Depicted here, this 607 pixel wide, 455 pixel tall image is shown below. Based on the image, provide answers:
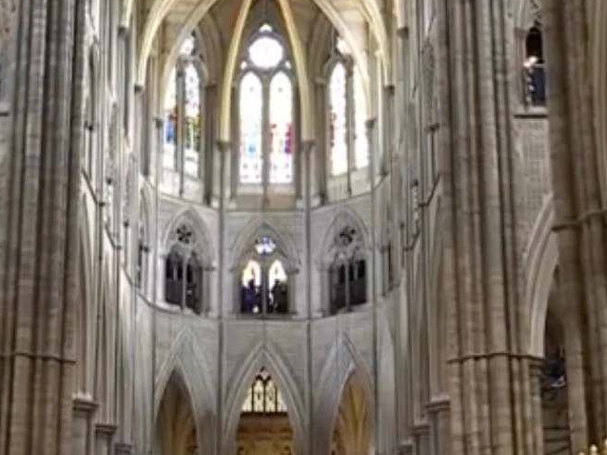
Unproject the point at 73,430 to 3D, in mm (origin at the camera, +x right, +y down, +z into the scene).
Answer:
(-4520, 3977, 22704)

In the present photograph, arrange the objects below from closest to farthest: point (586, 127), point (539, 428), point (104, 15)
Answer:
point (586, 127) → point (539, 428) → point (104, 15)

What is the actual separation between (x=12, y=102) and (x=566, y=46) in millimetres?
9602

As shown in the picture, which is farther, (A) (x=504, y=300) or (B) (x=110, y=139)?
(B) (x=110, y=139)

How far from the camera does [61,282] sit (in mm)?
19701

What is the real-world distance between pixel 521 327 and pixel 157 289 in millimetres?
17751

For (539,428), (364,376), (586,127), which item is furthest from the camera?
(364,376)

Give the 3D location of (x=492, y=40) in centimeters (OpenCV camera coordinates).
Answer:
(320, -318, 2031)

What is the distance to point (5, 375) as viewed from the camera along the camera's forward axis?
744 inches

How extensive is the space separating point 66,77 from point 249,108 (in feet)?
59.9

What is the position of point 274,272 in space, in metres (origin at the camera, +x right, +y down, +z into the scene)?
(-0.95, 1.44, 37.40)

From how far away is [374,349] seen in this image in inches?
1367

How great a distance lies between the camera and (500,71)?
20104 mm

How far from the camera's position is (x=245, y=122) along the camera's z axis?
38.6 metres

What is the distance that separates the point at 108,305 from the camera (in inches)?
1088

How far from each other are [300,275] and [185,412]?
5965 mm

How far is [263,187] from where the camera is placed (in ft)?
125

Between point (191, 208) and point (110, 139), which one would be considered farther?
point (191, 208)

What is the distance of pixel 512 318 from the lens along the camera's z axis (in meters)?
19.2

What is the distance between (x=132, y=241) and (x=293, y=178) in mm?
7744

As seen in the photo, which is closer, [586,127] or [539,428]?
[586,127]

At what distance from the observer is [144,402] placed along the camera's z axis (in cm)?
3335

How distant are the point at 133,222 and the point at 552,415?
41.9ft
